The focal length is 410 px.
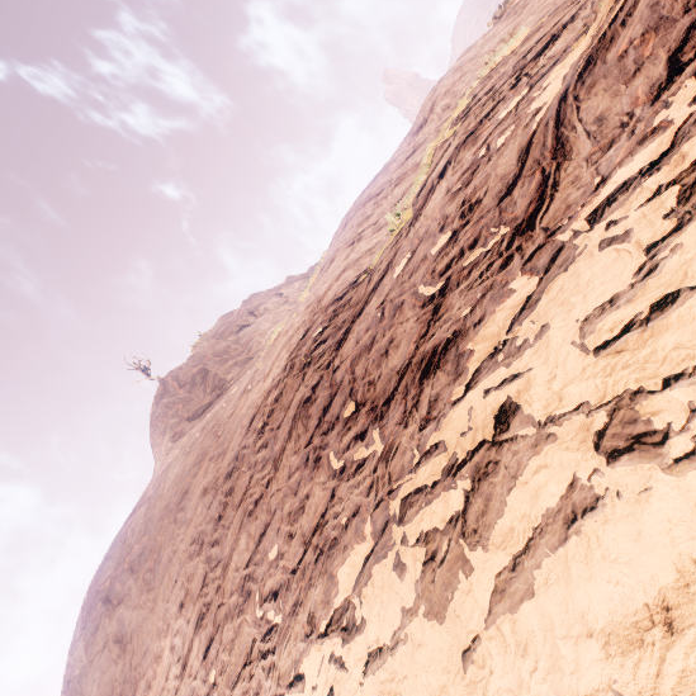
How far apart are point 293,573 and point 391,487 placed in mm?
2897

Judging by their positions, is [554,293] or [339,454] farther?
[339,454]

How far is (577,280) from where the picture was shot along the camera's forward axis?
2.98m

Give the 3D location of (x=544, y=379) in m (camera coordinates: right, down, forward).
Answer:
(1.32, 0.21, 2.75)

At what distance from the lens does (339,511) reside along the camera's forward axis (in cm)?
552

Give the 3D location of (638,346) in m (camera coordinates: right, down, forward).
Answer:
(1.53, -0.01, 2.15)

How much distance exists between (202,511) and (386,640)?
11.4 metres

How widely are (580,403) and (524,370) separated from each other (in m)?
0.72

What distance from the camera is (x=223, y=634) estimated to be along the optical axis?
8.19 m

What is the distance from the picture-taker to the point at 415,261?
6636 mm

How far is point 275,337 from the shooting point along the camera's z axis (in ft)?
47.7

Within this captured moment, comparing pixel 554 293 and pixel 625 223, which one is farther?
pixel 554 293

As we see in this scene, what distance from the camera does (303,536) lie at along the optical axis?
6.37m

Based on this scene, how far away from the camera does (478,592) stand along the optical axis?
235 centimetres

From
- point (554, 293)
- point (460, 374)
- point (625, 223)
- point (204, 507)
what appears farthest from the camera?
point (204, 507)

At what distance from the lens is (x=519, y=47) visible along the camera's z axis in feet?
27.4

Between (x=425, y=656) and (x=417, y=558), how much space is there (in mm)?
711

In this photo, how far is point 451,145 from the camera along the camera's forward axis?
310 inches

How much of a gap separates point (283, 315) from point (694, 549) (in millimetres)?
30563

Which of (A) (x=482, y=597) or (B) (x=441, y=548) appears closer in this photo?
(A) (x=482, y=597)

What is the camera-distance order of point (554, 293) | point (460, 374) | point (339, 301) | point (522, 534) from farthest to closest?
point (339, 301)
point (460, 374)
point (554, 293)
point (522, 534)

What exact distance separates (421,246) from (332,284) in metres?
5.16

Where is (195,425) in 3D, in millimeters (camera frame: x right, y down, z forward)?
(-9177, 4617, 24451)
